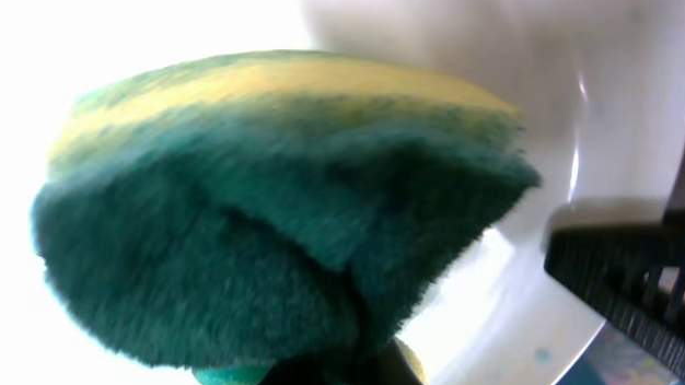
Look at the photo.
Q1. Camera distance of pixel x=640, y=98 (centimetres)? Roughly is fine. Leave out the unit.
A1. 10

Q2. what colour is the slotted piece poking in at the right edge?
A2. black

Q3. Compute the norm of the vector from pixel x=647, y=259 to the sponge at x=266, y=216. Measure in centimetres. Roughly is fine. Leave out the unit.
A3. 9

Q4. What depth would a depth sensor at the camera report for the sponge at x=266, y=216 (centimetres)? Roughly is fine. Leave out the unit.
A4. 7

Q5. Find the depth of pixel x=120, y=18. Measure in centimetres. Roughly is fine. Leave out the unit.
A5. 6

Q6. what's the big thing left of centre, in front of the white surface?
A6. it looks like a folded green and yellow sponge.

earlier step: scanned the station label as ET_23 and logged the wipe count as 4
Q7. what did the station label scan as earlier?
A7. the station label scanned as ET_23.

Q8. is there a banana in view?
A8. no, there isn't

